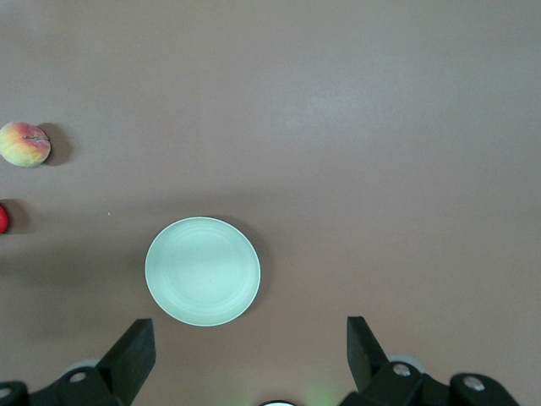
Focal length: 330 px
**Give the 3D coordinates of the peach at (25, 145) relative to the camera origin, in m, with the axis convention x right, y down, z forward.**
(-0.420, -0.099, 0.551)

